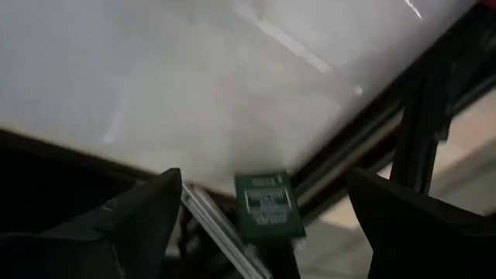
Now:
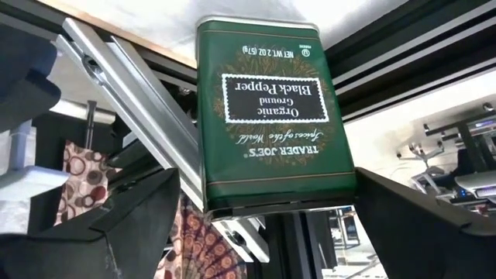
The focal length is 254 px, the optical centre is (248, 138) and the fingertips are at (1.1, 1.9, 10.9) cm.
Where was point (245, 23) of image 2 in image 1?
[254, 174]
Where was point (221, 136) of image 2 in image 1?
[246, 217]
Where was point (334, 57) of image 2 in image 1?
[297, 178]
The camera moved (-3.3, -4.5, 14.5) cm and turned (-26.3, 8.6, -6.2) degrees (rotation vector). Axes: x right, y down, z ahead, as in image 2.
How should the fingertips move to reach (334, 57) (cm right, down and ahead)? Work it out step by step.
Same point in image 1: (297, 178)
Lens distortion: small
With the camera's turn undone = (297, 178) rotated by (26.3, -8.6, 6.2) degrees = (260, 62)
Disparity in x = 260 - 334 = -74 px
Pixels from centre = 260 - 248 = 12 px
Depth = (focal length × move right - pixels from centre × move ahead) / disparity = (254 × (-3.3) - 12 × 14.5) / (-74) = (-838.2 - 174) / (-74) = -1012.2 / (-74) = 13.7 cm
Right of the camera = (x - centre x) × depth / focal length = (334 - 248) × 13.7 / 254 = 4.6 cm
Down from the camera = (y - centre y) × depth / focal length = (57 - 138) × 13.7 / 254 = -4.4 cm
From the fingertips = (right, down, depth) - fingertips = (4.6, -4.4, 13.7) - (1.1, 1.9, 10.9) = (3.5, -6.3, 2.8) cm
Would closing now pinch that exact spot? no
